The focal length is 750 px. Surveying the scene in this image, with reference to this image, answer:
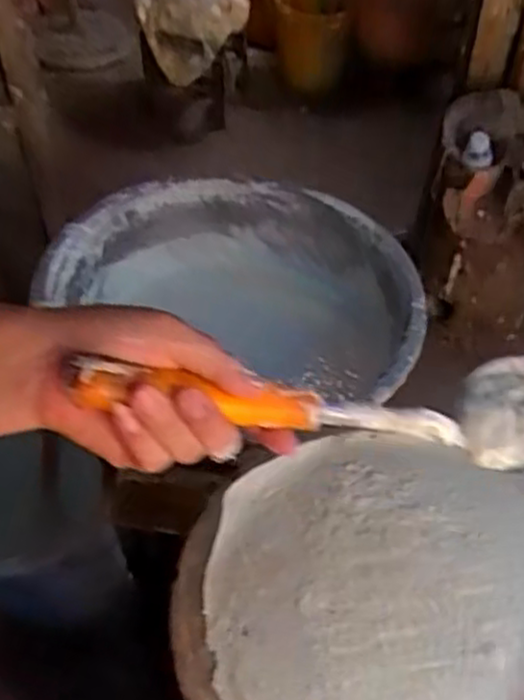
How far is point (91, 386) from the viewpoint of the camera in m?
0.359

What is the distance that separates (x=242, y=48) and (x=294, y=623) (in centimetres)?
240.7

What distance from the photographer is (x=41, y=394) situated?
381 mm

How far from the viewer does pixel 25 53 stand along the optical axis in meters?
1.486

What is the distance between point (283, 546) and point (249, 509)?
4.4 centimetres

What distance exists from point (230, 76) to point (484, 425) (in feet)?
7.239

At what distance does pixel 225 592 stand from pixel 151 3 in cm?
223.1

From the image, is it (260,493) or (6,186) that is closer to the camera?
(260,493)

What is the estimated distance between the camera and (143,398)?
368mm

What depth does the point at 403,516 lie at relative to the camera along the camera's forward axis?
23.87 inches

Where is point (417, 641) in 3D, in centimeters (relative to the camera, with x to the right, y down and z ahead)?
(11.6, 21.7, 52.5)

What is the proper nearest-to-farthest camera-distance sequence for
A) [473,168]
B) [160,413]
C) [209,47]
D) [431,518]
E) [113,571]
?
[160,413] < [431,518] < [113,571] < [473,168] < [209,47]

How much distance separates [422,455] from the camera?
2.122 feet

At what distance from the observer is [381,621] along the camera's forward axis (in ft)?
1.755

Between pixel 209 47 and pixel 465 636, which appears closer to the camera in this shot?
pixel 465 636

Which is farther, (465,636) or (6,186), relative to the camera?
(6,186)

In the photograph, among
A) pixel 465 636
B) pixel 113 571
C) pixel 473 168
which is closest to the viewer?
pixel 465 636

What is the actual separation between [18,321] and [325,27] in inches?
91.39

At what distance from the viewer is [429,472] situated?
63.6cm

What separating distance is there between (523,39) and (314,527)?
1797mm

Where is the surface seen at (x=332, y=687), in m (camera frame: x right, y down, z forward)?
(0.049, 0.239, 0.497)

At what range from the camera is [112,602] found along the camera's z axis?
1338 mm

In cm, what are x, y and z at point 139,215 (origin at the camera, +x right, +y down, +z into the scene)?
(-17.4, -18.7, 117.1)
